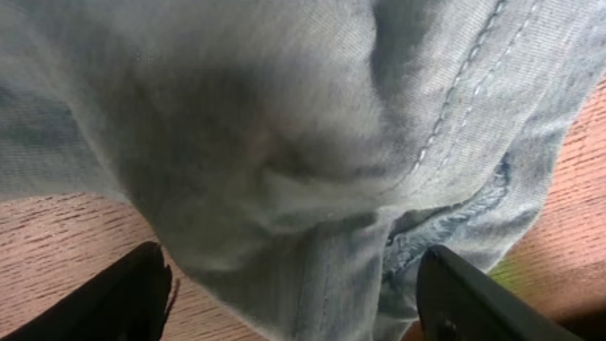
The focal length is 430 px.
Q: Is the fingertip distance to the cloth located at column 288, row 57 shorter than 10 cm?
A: yes
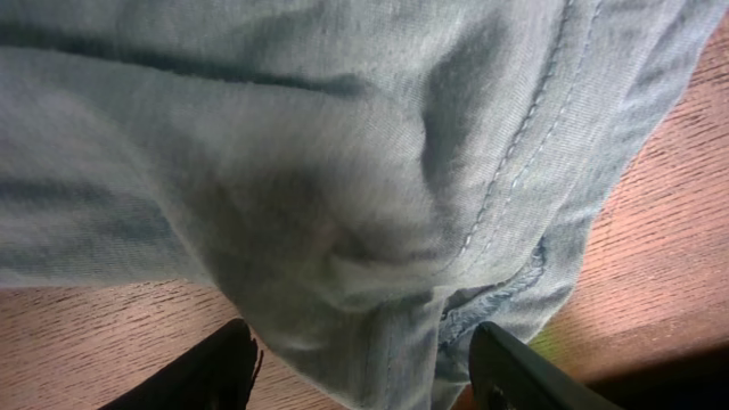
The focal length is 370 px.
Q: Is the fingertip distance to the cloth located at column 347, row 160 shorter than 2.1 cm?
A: no
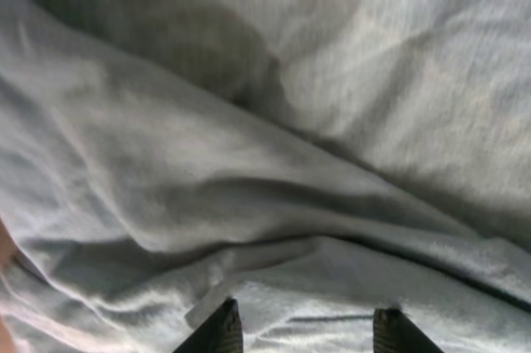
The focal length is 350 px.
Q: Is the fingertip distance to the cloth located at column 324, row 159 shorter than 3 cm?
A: no
